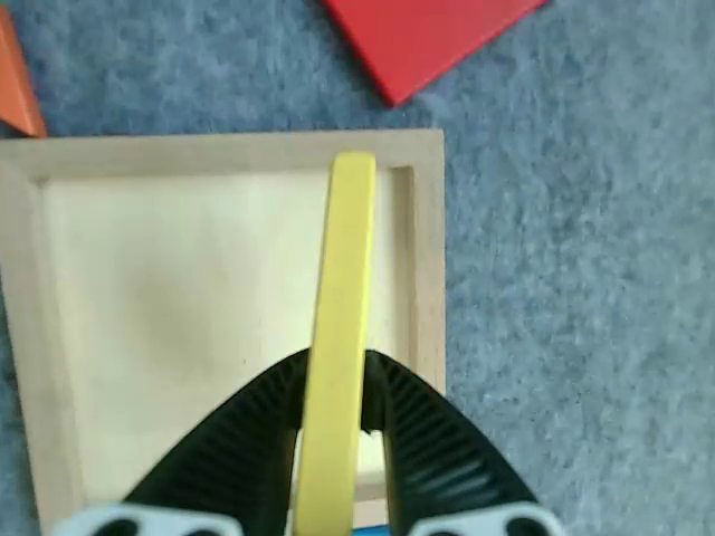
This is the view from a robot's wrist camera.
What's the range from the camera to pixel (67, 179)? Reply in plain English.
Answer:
From where the picture was taken, pixel (67, 179) is about 13.4 cm away.
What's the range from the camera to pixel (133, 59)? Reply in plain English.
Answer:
Pixel (133, 59) sits 13.6 cm from the camera.
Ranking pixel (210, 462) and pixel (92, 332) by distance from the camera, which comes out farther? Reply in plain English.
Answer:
Between pixel (210, 462) and pixel (92, 332), the object deeper in the scene is pixel (92, 332).
